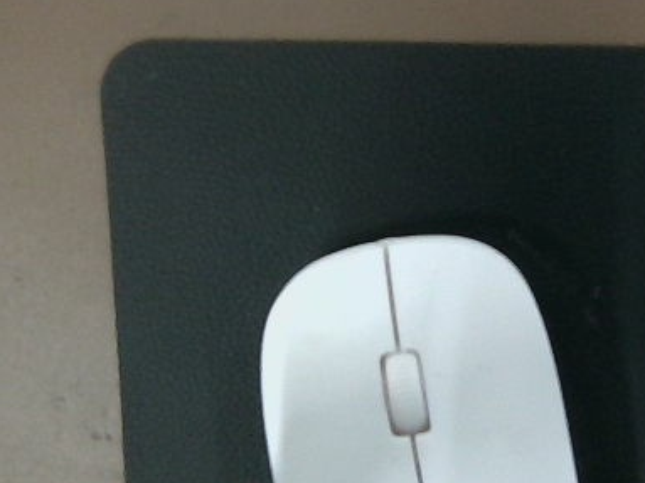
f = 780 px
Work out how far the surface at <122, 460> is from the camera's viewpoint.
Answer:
17.8 centimeters, roughly.
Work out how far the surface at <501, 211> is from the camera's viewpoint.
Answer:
15.8 centimeters, roughly.
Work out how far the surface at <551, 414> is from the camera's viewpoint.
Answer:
14.4 centimeters, roughly.
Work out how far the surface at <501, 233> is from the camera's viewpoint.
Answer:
15.9 centimeters, roughly.
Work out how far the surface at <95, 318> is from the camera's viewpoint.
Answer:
17.3 centimeters, roughly.
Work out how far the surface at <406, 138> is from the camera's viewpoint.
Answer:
15.8 centimeters, roughly.
